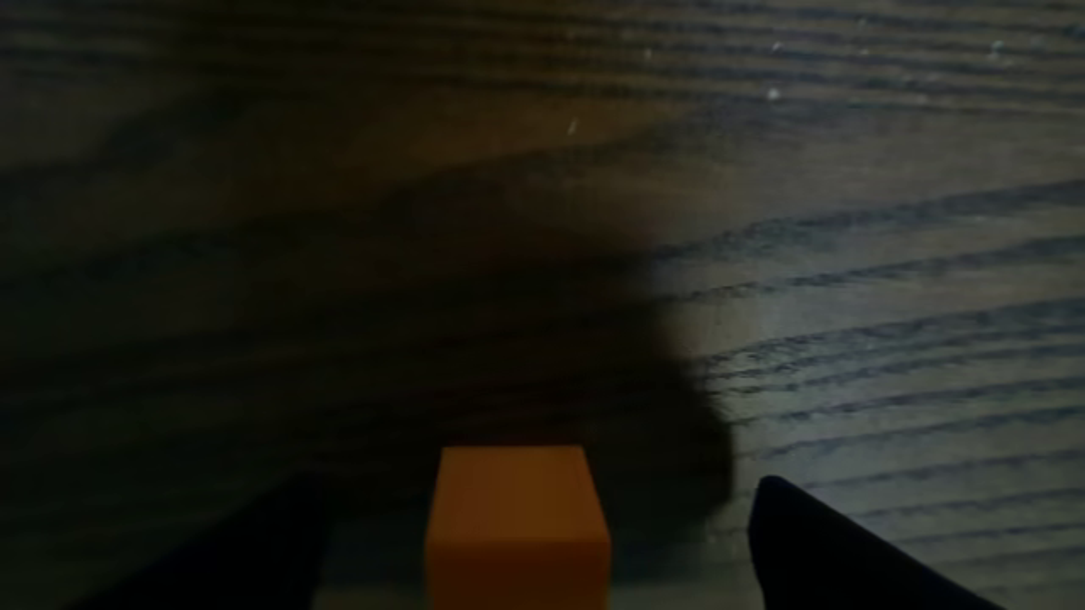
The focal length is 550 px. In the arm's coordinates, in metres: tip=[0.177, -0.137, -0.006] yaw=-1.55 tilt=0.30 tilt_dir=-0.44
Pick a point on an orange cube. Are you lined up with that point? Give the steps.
Orange cube: at (517, 539)
Going straight down, the gripper lands at: (531, 509)
Error right in the picture: about -0.004 m
Error up in the picture: about 0.008 m (measured parallel to the ground, though from here the point appears below the landing spot)
Picture right, in the arm's axes = (cos(yaw), sin(yaw)) = (cos(-1.55), sin(-1.55)) = (0.021, -1.000)
Picture up, in the arm's axes = (-sin(yaw), cos(yaw)) = (1.000, 0.021)
Move = error right * picture right + error up * picture up = -0.004 * (0.021, -1.000) + 0.008 * (1.000, 0.021) = (0.008, 0.004) m
New position = tip + move = (0.177, -0.137) + (0.008, 0.004) = (0.185, -0.133) m
Distance to move = sqrt(0.008^2 + 0.004^2) = 0.009 m
Lined up (within 0.02 m)? 0.009 < 0.02, so yes
